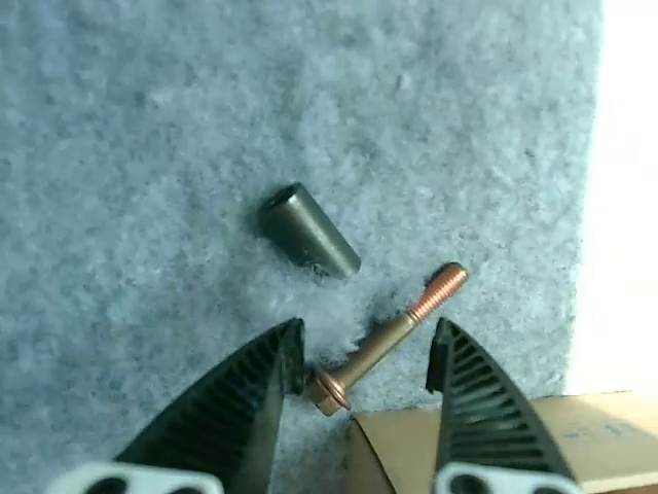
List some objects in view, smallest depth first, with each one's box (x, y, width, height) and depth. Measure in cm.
- gray metal cylinder: [259, 182, 102, 96]; 14.1 cm
- copper metal bolt: [308, 262, 160, 154]; 16.2 cm
- brown cardboard box: [346, 392, 312, 102]; 18.3 cm

